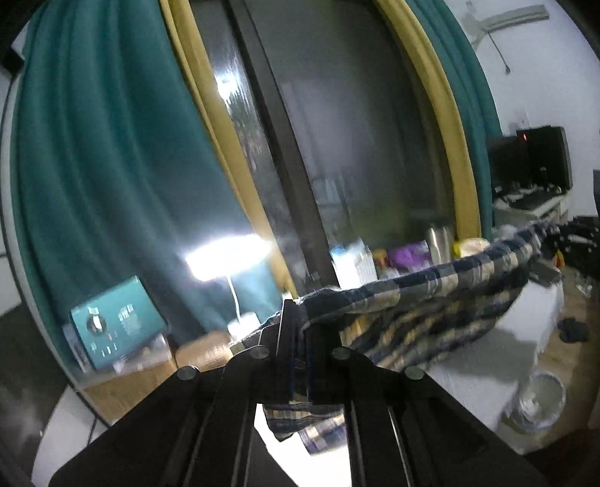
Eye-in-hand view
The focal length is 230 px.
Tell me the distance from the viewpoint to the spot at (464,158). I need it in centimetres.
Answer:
71.3 centimetres
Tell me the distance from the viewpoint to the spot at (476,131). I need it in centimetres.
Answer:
74.5 centimetres
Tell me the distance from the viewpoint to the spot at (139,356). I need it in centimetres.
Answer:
38.6 centimetres
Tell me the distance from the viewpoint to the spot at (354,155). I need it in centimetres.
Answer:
78.1 centimetres
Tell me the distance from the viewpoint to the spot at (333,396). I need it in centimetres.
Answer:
6.1 centimetres
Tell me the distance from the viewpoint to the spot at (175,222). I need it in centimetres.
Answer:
48.2 centimetres
